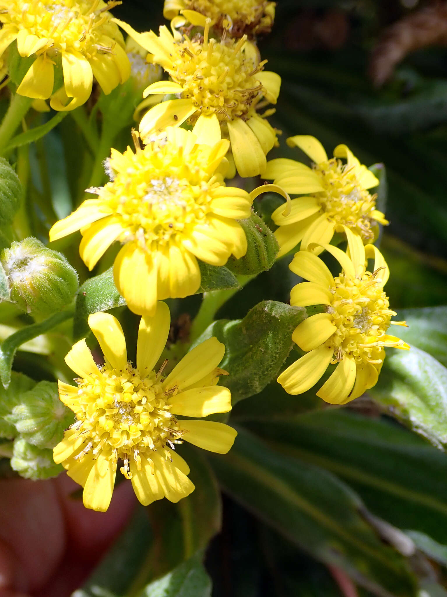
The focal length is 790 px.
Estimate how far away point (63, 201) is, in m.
0.200
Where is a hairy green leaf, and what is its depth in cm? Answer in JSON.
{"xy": [255, 345], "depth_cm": 15.2}
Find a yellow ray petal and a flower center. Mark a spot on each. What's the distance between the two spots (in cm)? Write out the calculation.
Yellow ray petal: pixel (136, 279), depth ~ 13.3 cm
Flower center: pixel (158, 194), depth ~ 14.1 cm
Offset in the image plane ~ 1.6 cm
Depth offset = 14.1 - 13.3 = 0.8 cm
Total distance = sqrt(offset in the image plane**2 + depth offset**2) = sqrt(1.6**2 + 0.8**2) = 1.8 cm
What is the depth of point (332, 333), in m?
0.149
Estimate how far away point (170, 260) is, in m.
0.135
